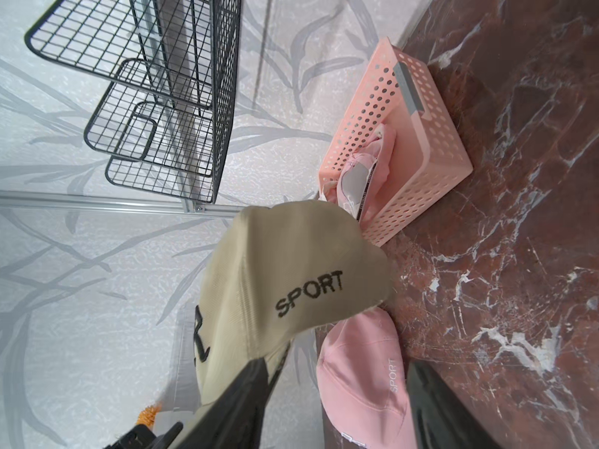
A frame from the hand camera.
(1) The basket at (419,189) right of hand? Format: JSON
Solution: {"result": true}
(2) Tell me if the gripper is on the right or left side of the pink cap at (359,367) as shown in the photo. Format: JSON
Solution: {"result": "left"}
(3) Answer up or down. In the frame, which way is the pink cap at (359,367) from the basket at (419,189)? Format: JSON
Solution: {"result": "down"}
